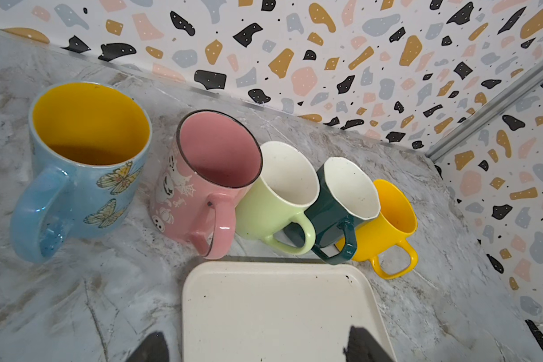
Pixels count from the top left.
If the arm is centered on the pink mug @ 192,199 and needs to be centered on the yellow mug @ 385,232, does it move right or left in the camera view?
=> right
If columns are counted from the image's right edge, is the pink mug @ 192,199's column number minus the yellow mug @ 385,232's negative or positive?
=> positive
